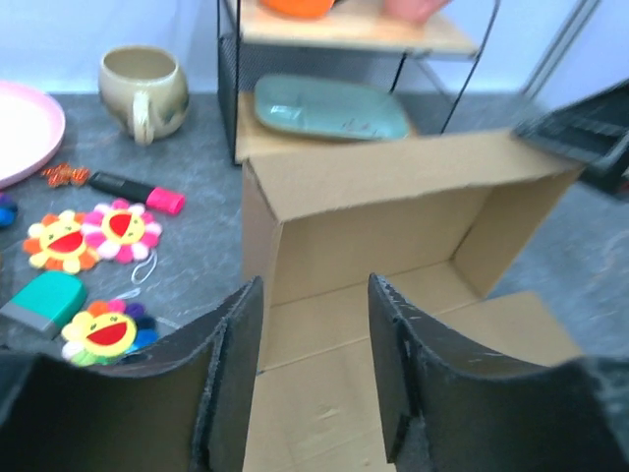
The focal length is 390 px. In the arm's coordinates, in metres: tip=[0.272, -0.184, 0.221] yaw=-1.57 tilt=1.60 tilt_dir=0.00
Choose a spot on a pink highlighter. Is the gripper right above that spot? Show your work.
Pink highlighter: at (164, 201)
Going straight down, the gripper lands at: (268, 433)
Offset right in the picture ≈ -0.132 m
Offset up in the picture ≈ 0.221 m
Picture right, in the arm's axes = (cos(yaw), sin(yaw)) = (cos(-1.57), sin(-1.57)) = (0.001, -1.000)
Picture up, in the arm's axes = (-sin(yaw), cos(yaw)) = (1.000, 0.001)
Move = offset right × picture right + offset up × picture up = -0.132 × (0.001, -1.000) + 0.221 × (1.000, 0.001) = (0.221, 0.132) m
Goal = tip + move = (0.272, -0.184) + (0.221, 0.132) = (0.493, -0.052) m
Distance to move = √(0.221² + 0.132²) = 0.257 m
Lined up (within 0.02 m)? 0.257 ≥ 0.02, so no
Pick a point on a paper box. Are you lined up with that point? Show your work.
Paper box: at (433, 213)
Going straight down, the gripper lands at: (268, 433)
Offset right in the picture ≈ 0.137 m
Offset up in the picture ≈ 0.178 m
Picture right, in the arm's axes = (cos(yaw), sin(yaw)) = (cos(-1.57), sin(-1.57)) = (0.001, -1.000)
Picture up, in the arm's axes = (-sin(yaw), cos(yaw)) = (1.000, 0.001)
Move = offset right × picture right + offset up × picture up = 0.137 × (0.001, -1.000) + 0.178 × (1.000, 0.001) = (0.178, -0.137) m
Goal = tip + move = (0.272, -0.184) + (0.178, -0.137) = (0.450, -0.321) m
Distance to move = √(0.178² + (-0.137)²) = 0.225 m
Lined up (within 0.02 m)? 0.225 ≥ 0.02, so no
